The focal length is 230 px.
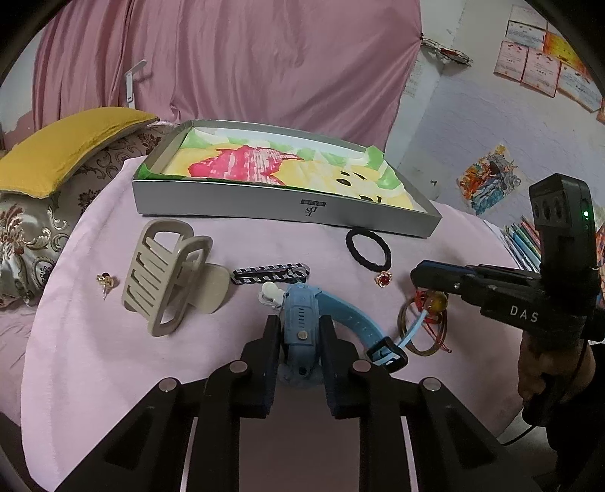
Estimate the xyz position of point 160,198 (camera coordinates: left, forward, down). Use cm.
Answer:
(11.9, 16.8, -5.6)

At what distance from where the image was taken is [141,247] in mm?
98

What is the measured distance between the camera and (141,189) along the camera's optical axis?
6.15 inches

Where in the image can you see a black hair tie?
(369, 246)

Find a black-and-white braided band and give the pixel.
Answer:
(270,273)

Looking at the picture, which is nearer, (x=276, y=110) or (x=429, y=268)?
(x=429, y=268)

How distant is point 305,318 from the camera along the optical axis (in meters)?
0.108

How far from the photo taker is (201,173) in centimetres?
24.2

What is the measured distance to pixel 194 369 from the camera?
0.369ft

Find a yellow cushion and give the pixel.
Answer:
[68,140]

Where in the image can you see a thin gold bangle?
(443, 329)

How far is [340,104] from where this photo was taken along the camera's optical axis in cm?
107.0

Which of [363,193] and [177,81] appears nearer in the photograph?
[363,193]

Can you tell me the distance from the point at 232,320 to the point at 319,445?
9.3cm

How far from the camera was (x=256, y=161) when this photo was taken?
0.295 meters

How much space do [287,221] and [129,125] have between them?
651 millimetres

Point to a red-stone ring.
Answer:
(384, 279)

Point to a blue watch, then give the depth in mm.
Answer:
(303, 314), 109 mm

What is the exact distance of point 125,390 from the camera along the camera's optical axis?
8.8 centimetres

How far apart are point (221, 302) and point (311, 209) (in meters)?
0.117

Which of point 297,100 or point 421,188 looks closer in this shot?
point 297,100

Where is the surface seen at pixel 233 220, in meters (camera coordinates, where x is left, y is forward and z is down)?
(0.059, 0.202, -0.039)

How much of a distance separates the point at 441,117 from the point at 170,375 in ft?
5.284
